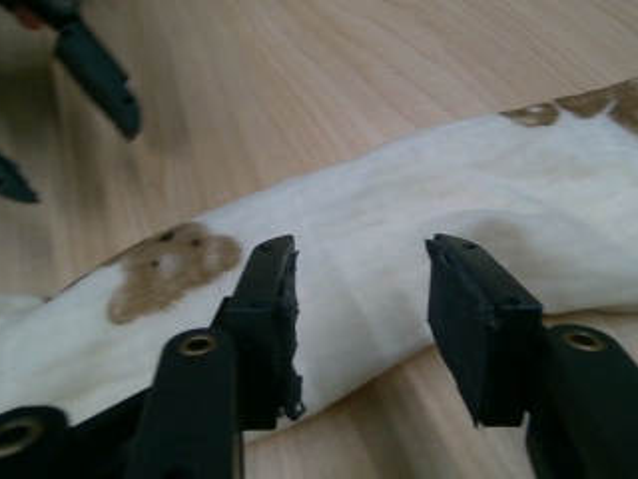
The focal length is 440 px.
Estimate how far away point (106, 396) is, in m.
0.100
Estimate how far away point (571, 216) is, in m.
0.139
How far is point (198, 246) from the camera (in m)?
0.135
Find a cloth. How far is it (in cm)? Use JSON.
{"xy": [463, 220], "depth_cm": 13.1}
